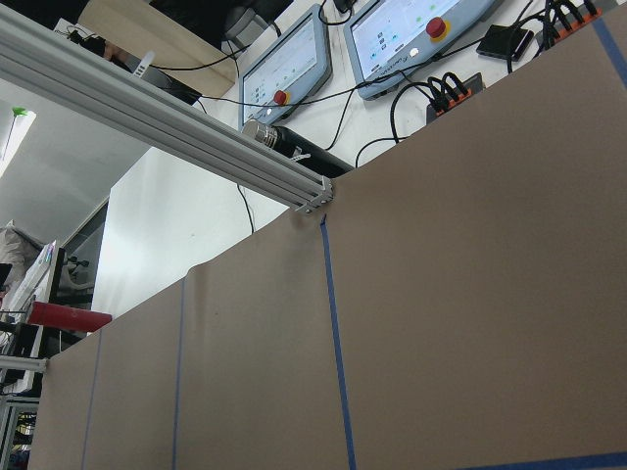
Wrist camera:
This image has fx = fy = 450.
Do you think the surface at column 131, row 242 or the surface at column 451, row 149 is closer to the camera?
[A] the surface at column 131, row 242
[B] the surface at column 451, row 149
B
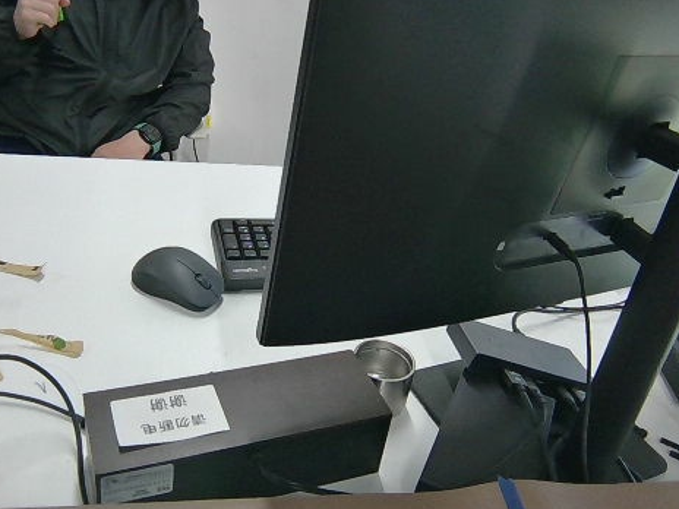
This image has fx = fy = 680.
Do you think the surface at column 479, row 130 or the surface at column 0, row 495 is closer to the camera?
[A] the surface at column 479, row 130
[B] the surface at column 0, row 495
A
